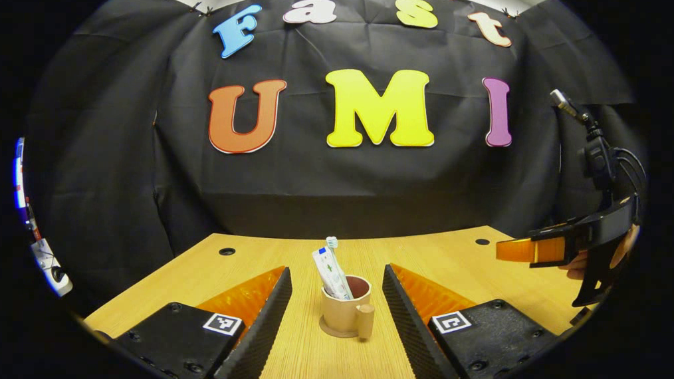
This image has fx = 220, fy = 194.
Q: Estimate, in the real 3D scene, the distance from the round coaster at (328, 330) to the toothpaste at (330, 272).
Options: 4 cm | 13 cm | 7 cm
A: 13 cm
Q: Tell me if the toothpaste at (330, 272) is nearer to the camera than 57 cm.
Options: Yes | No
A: Yes
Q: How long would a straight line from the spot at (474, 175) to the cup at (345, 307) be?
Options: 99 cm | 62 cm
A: 62 cm
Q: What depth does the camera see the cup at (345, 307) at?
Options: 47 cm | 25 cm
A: 25 cm
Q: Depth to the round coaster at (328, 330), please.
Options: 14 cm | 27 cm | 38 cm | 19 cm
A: 27 cm
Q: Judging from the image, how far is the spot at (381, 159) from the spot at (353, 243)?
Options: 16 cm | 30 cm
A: 30 cm
